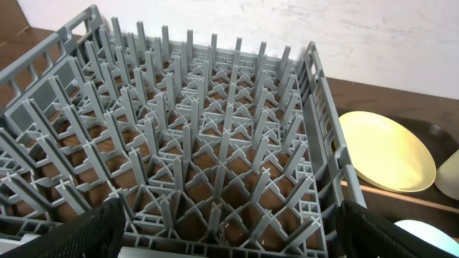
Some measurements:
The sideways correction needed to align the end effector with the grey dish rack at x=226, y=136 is 0.5 centimetres left.
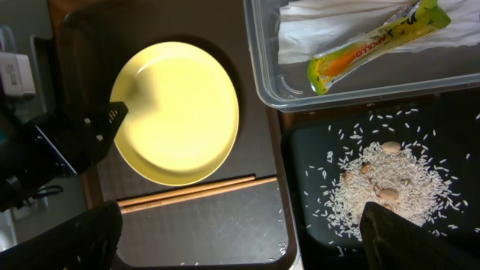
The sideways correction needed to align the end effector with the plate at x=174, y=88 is 8.7 centimetres left.
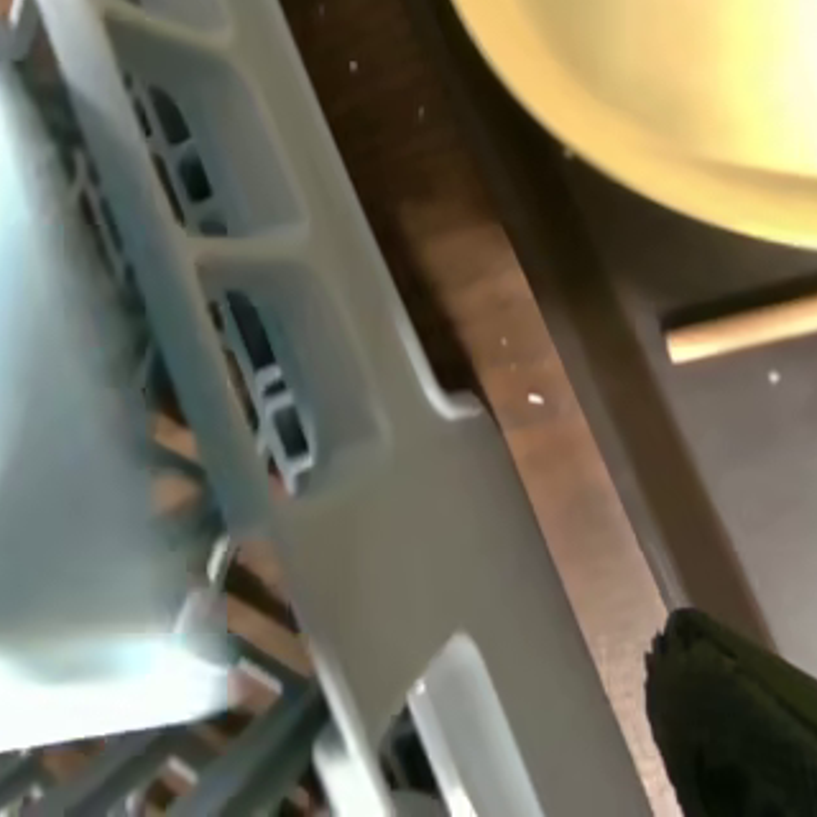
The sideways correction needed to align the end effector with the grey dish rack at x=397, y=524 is 1.4 centimetres right.
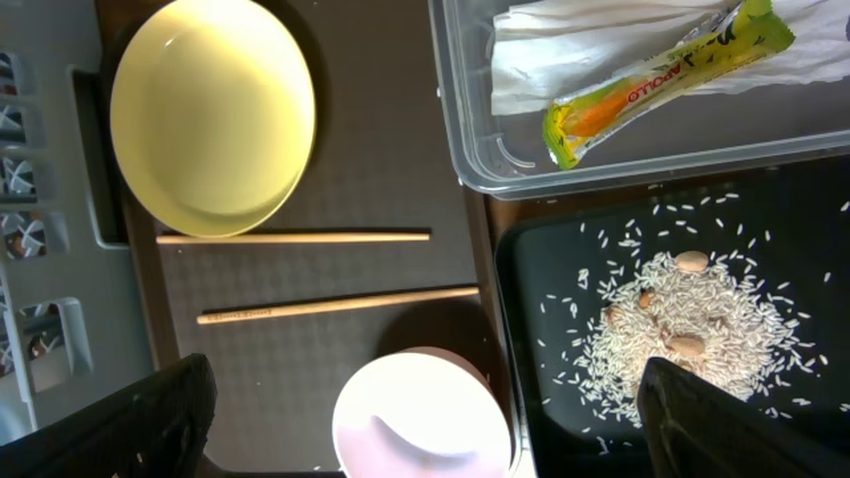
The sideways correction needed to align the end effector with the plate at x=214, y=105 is 16.9 centimetres left.
